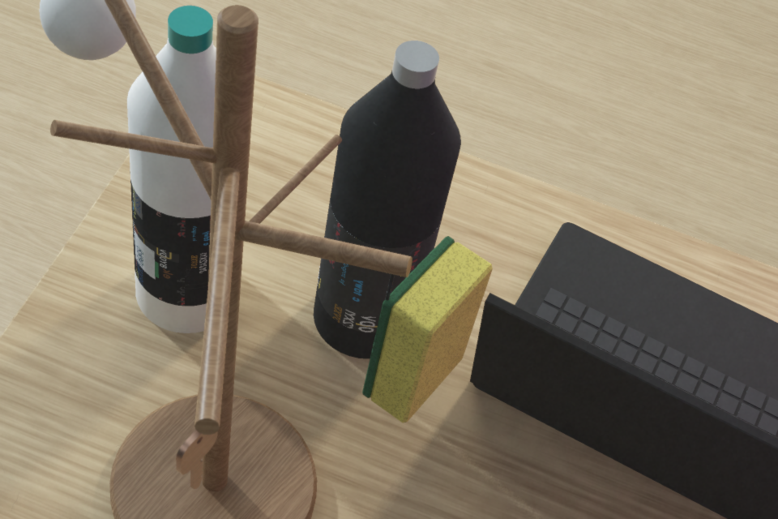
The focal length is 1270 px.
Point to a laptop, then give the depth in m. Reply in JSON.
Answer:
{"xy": [628, 397], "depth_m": 0.911}

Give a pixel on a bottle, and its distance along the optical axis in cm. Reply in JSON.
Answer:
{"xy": [386, 192], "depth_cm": 90.2}

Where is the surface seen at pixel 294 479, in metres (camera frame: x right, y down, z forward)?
(-0.073, 0.170, 0.983)

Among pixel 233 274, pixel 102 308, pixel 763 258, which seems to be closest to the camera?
pixel 233 274

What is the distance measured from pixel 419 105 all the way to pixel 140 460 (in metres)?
0.351

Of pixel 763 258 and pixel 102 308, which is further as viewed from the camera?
pixel 763 258

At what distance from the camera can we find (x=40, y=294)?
107.0 cm

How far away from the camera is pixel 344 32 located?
2488mm

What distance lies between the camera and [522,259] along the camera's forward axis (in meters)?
1.162

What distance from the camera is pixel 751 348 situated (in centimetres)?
112.1

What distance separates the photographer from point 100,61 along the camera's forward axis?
2355 millimetres

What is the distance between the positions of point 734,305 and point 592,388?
27.5 centimetres

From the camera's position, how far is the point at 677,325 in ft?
3.691

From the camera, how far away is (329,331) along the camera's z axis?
1064 mm

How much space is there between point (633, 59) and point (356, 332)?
1.659 metres

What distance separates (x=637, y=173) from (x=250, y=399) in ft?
4.876

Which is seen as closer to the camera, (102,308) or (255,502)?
(255,502)

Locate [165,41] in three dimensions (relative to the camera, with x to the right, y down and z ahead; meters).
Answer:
(-0.424, -0.413, 2.408)

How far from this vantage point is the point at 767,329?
113.5cm
